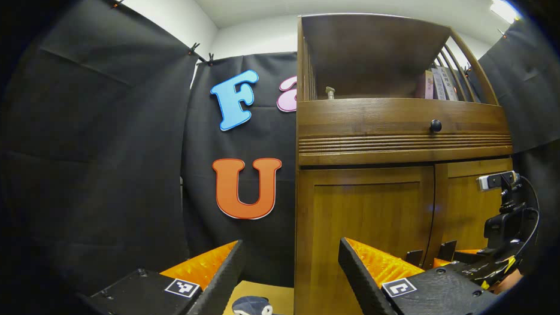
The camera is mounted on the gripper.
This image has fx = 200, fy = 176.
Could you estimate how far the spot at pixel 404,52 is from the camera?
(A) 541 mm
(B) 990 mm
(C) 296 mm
(A) 541 mm
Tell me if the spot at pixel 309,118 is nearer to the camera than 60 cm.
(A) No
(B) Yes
(B) Yes
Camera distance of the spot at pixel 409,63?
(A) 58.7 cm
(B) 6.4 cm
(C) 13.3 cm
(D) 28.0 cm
(A) 58.7 cm
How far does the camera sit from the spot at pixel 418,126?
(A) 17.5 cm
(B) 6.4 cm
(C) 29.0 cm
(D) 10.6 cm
(C) 29.0 cm
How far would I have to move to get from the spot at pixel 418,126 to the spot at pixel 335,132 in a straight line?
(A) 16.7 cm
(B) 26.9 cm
(A) 16.7 cm
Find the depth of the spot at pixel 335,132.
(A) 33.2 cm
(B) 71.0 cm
(A) 33.2 cm
